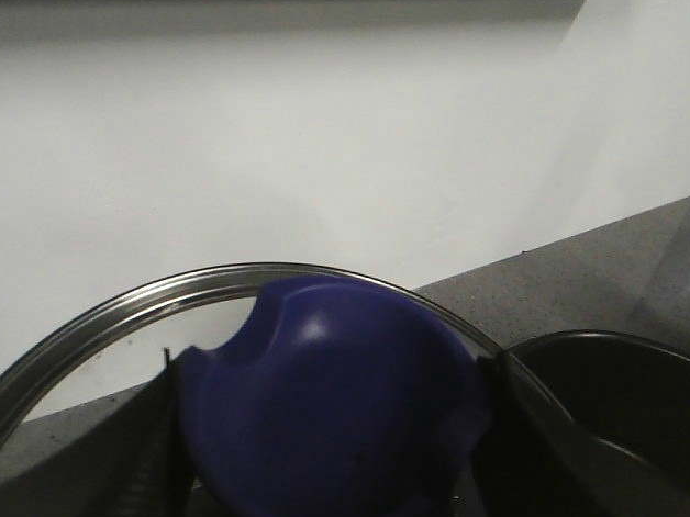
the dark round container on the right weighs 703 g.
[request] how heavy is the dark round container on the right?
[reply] it weighs 703 g.
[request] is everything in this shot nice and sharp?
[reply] no, the blue thing up close and the dark shapes beside it look soft and blurry.
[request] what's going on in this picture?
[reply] a rounded dark blue object is up close in front of a curved metal rim, with a dark round container to the right and a pale wall behind a grey surface.
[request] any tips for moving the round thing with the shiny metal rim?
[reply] hold it firmly and keep it level, taking care not to knock the rim against anything.
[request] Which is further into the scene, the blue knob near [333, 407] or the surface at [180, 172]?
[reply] The surface at [180, 172].
